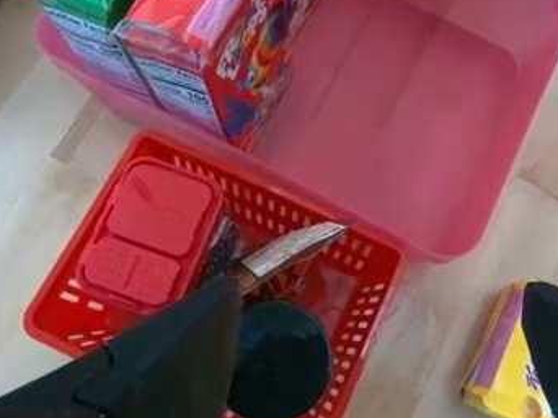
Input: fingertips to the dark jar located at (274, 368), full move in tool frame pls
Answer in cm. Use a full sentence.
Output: The TCP reaches the dark jar located at (274, 368) after a tool-frame translation of 3 cm left, 6 cm down and 6 cm forward.
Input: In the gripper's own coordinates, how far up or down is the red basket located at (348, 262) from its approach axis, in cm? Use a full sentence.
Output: The up/down offset of the red basket located at (348, 262) from the tool axis, in the tool frame, is 7 cm down.
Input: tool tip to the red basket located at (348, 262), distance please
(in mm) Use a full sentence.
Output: The separation between the fingertips and the red basket located at (348, 262) measures 190 mm.
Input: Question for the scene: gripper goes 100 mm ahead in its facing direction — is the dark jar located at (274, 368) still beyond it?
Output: nope
